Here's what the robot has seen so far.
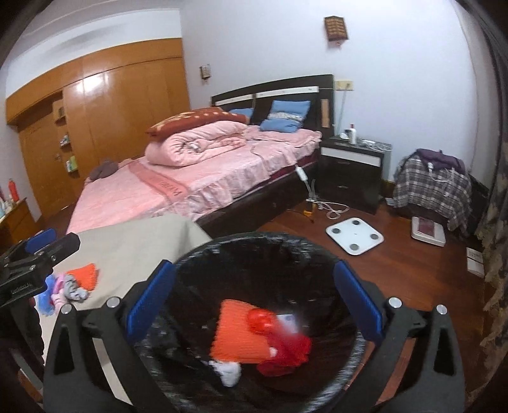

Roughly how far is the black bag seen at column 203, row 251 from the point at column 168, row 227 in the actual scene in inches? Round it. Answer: Close to 7 inches.
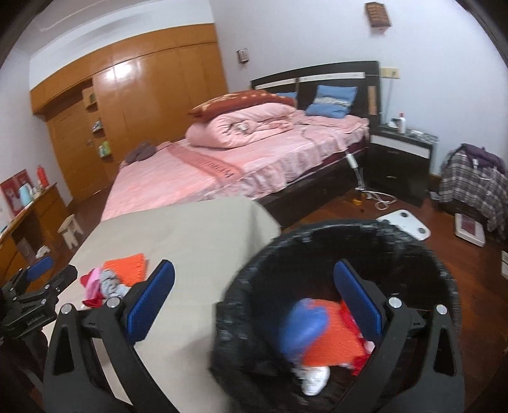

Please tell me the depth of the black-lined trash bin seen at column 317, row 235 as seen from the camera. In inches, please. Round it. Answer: Looks like 12 inches.
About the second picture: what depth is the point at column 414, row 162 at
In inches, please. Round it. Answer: About 35 inches from the camera.
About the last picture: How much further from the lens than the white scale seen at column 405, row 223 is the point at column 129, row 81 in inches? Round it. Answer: It's 47 inches farther away.
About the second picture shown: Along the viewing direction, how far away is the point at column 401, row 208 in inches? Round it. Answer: Roughly 41 inches from the viewpoint.
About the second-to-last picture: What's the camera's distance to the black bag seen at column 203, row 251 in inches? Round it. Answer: Looks like 14 inches.
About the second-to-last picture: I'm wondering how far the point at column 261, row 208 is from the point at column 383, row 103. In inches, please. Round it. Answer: I get 49 inches.
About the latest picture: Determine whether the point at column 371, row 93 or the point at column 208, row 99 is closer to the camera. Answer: Going with the point at column 371, row 93.
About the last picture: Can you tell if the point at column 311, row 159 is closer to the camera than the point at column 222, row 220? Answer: no
